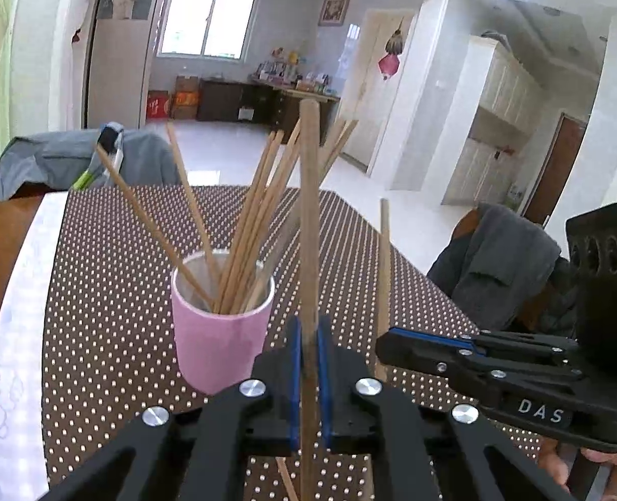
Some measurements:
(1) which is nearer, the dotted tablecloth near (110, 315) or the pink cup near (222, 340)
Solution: pink cup
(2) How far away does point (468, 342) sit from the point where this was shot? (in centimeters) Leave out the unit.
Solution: 13.4
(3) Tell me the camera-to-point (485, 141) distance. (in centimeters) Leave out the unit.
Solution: 256.2
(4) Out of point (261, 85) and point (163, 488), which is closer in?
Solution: point (163, 488)
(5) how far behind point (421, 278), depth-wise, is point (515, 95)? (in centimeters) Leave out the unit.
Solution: 191.9
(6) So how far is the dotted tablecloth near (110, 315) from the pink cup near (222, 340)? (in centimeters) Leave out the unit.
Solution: 15.2
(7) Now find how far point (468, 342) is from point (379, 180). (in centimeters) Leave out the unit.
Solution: 274.3
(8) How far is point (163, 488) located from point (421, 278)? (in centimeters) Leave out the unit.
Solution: 44.7
